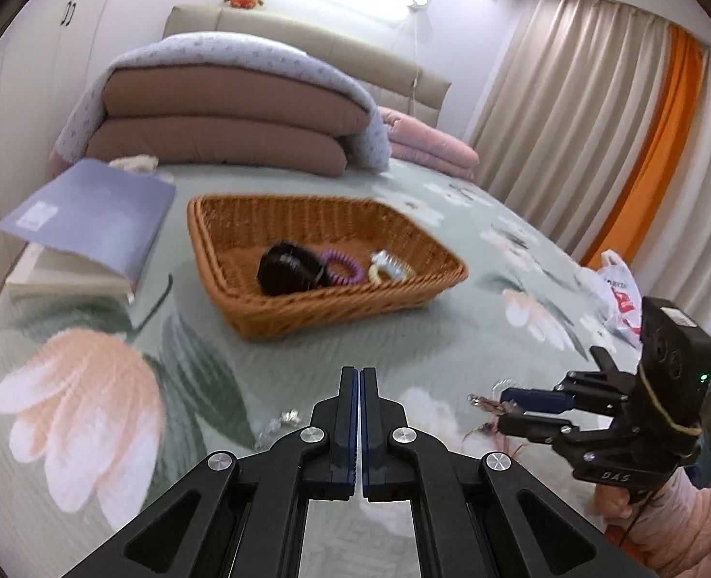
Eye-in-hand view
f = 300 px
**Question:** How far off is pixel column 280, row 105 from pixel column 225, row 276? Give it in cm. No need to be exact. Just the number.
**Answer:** 47

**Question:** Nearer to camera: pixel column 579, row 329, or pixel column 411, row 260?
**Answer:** pixel column 411, row 260

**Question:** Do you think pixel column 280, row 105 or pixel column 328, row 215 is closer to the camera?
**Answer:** pixel column 328, row 215

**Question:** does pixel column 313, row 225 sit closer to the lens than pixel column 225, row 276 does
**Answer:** No

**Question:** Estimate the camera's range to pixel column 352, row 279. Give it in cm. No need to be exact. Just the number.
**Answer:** 31

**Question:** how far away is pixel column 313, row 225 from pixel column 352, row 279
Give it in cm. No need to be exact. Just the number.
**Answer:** 11

